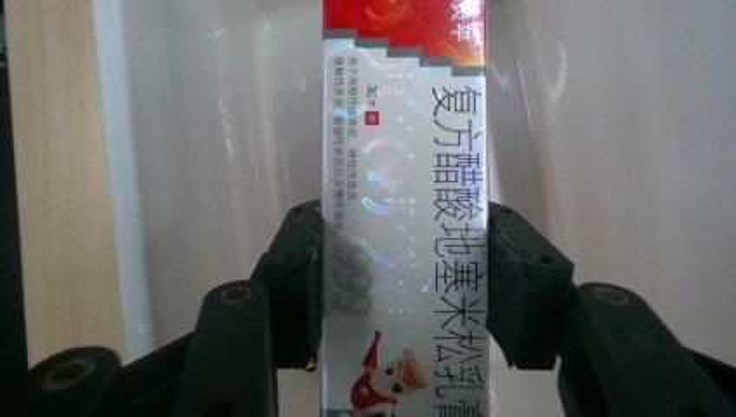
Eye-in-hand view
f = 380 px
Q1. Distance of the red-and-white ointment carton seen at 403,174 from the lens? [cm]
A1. I'd estimate 9.0cm.

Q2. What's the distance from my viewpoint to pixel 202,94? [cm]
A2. 22.1cm or so.

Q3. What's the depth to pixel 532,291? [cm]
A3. Its depth is about 7.1cm.

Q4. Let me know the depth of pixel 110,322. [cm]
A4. I'd say 21.1cm.

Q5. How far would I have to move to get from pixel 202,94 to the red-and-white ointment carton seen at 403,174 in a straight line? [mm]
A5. 179mm

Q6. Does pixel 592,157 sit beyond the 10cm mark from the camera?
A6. Yep

